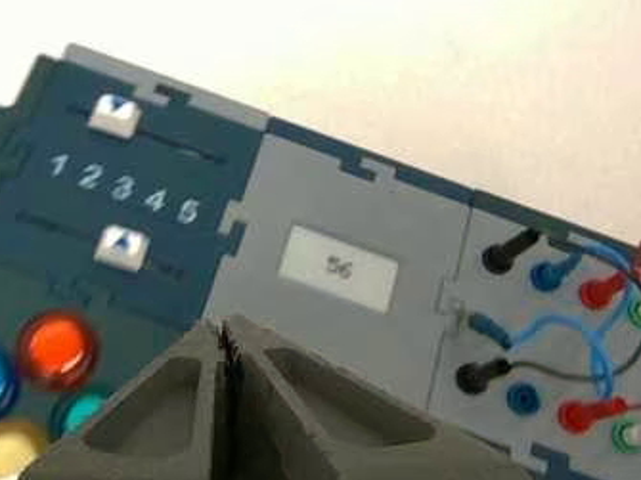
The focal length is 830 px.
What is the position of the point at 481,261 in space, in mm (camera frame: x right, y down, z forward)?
(68, 9, 382)

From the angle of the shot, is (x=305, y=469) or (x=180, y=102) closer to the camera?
(x=305, y=469)

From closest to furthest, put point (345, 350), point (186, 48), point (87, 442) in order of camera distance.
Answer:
point (87, 442)
point (345, 350)
point (186, 48)

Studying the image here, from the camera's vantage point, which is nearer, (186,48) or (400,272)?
(400,272)

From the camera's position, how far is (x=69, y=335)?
31.2 centimetres

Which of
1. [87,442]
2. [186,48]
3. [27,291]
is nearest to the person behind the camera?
[87,442]

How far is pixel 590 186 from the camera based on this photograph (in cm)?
52.1

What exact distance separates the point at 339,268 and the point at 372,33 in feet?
0.69

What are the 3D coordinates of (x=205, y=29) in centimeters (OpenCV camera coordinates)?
(-6.9, -12.6, 48.9)

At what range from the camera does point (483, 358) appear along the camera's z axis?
367mm

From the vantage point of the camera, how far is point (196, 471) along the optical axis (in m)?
0.09

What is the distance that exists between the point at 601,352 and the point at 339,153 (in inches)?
5.46

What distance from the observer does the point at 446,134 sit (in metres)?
0.51

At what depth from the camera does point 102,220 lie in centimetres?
34.0

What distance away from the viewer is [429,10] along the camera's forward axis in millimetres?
538

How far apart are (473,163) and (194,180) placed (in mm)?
205

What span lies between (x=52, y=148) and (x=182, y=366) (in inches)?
10.12

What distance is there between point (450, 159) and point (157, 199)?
211mm

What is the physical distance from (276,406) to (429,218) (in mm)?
284

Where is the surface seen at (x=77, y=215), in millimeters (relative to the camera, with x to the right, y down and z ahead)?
(-102, -10, 338)

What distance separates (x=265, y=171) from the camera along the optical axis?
0.37 metres

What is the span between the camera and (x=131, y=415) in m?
0.10

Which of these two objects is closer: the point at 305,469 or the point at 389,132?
the point at 305,469
